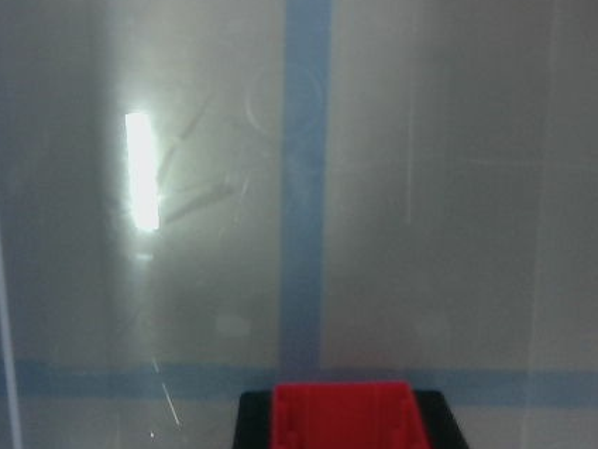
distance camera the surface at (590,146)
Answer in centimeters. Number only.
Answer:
14.5
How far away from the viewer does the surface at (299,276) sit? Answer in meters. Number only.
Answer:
0.153
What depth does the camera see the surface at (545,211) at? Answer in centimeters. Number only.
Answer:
14.9
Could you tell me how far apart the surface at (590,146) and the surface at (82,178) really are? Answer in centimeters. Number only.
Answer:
11.3
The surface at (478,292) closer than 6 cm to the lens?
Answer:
No
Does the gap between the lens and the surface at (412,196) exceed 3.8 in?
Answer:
Yes
